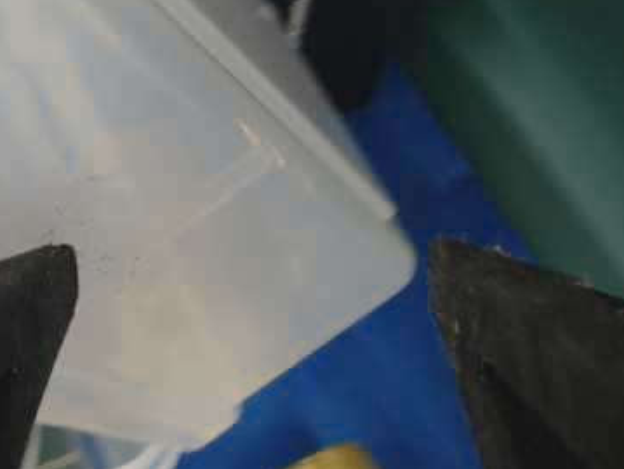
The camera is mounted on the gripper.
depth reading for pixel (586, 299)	12.0 cm
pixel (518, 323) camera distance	11.8 cm
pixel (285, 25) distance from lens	36.5 cm
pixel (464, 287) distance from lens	13.7 cm
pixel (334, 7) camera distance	36.9 cm
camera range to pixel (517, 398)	13.0 cm
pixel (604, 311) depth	11.5 cm
